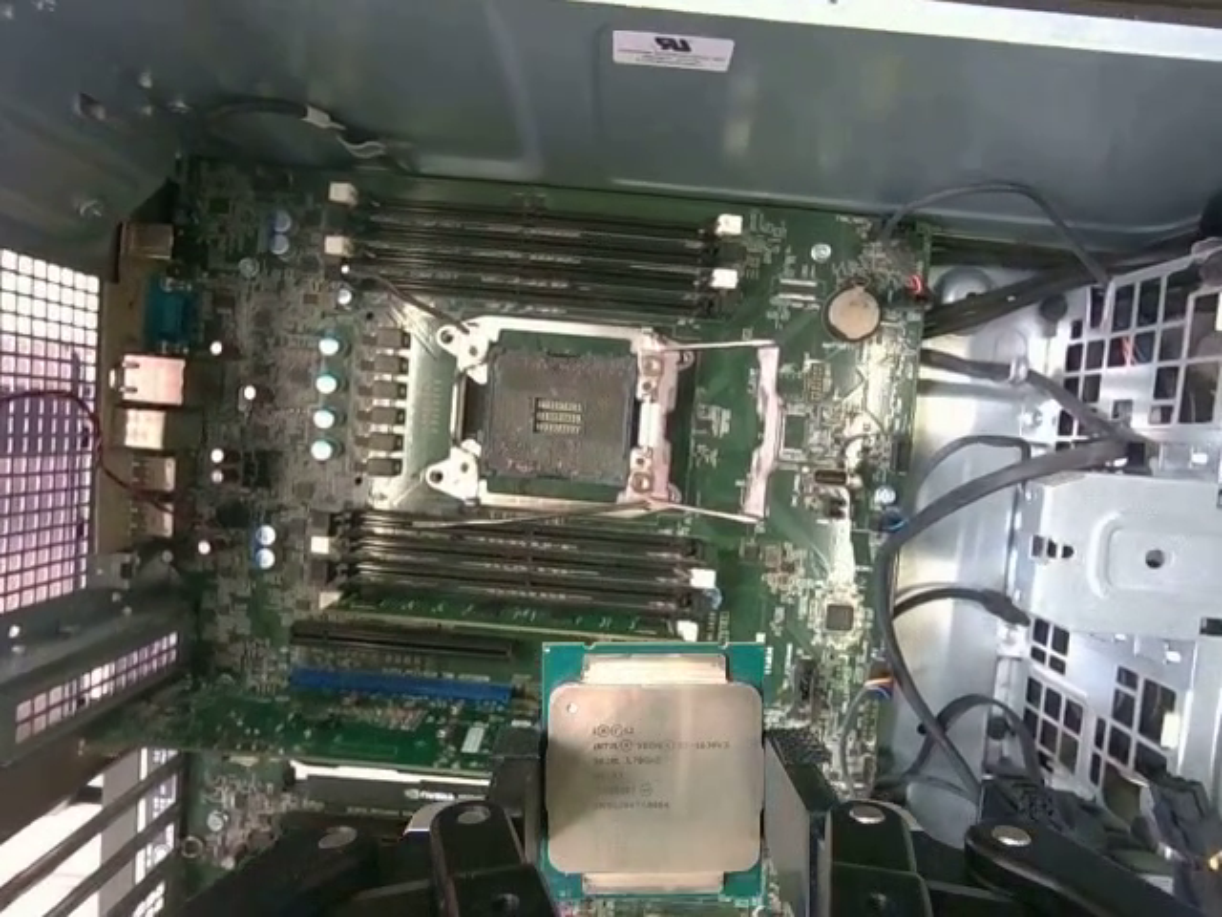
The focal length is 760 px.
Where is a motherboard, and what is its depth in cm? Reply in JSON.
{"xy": [510, 419], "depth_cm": 30.6}
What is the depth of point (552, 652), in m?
0.150
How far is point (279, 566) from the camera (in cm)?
31.1
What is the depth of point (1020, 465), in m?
0.242
